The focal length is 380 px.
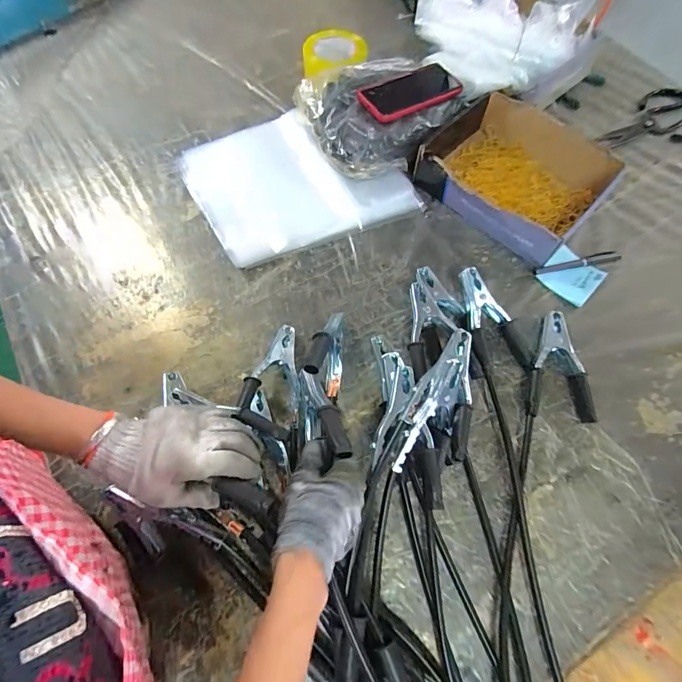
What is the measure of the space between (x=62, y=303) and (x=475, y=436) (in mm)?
607

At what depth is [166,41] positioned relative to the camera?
79.7cm

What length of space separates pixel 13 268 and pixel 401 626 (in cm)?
70.9

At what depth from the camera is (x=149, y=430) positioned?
0.36 metres

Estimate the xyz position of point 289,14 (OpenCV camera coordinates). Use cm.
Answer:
(-10.5, -66.9, 78.0)

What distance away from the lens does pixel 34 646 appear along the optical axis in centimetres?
17.1

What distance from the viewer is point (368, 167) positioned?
587 mm

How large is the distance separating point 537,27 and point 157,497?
0.91 metres

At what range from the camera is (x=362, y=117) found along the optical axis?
590mm

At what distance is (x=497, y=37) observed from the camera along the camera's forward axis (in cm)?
65.3

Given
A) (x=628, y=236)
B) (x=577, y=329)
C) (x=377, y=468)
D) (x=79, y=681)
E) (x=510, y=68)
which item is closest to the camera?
(x=79, y=681)

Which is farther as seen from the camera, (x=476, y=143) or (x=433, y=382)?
(x=476, y=143)

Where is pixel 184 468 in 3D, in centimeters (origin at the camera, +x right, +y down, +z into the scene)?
(-14.5, 11.9, 35.3)

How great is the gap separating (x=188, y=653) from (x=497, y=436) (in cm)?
41.5

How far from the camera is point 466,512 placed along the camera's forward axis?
443 mm

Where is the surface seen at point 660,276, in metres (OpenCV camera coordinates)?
(0.459, -0.093, 0.547)

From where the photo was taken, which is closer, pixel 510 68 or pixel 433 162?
pixel 433 162

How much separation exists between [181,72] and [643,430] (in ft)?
3.24

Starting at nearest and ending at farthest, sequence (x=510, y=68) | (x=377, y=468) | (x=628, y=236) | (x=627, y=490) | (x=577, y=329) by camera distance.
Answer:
(x=377, y=468) < (x=627, y=490) < (x=577, y=329) < (x=628, y=236) < (x=510, y=68)

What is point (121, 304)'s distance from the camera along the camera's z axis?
55.2 cm

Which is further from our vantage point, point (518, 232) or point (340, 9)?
point (340, 9)

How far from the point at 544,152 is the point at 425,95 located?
213 mm

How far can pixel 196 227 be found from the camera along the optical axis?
602 millimetres
